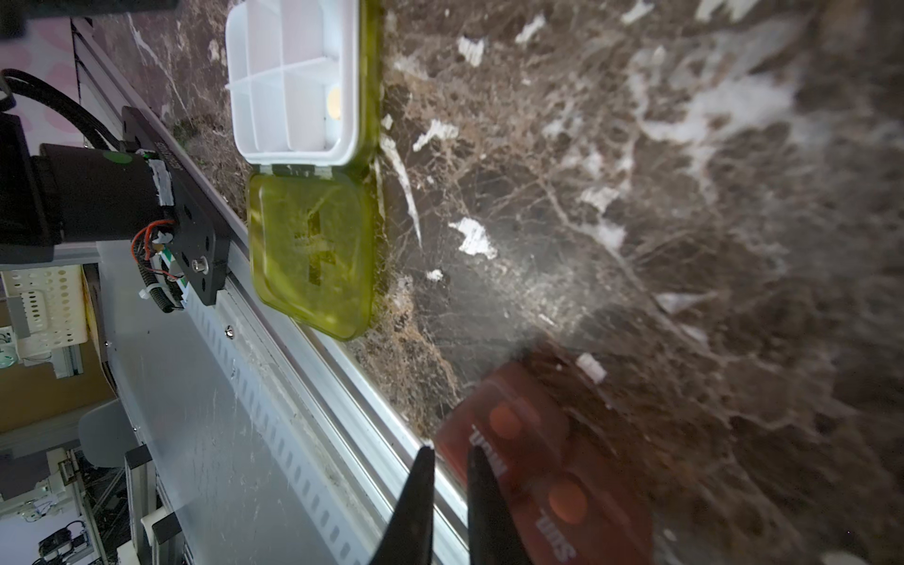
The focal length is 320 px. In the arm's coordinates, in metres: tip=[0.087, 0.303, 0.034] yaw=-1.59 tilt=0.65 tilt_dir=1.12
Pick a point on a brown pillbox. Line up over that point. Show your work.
Brown pillbox: at (537, 465)
Going straight down, the gripper lands at: (458, 455)
Offset right in the picture ≈ 0.023 m
Offset up in the picture ≈ 0.005 m (measured in the arm's xy plane; from this camera angle, the point appears below the landing spot)
Picture right, in the arm's axes = (cos(yaw), sin(yaw)) = (cos(-1.59), sin(-1.59)) = (-0.019, -1.000)
Picture up, in the arm's axes = (-sin(yaw), cos(yaw)) = (1.000, -0.019)
Move = offset right × picture right + offset up × picture up = 0.023 × (-0.019, -1.000) + 0.005 × (1.000, -0.019) = (0.005, -0.023) m
Goal = tip + move = (0.087, 0.303) + (0.005, -0.023) = (0.092, 0.280) m
Length of the move = √(0.005² + (-0.023)²) = 0.024 m
Already lined up (within 0.02 m)? 0.024 ≥ 0.02, so no
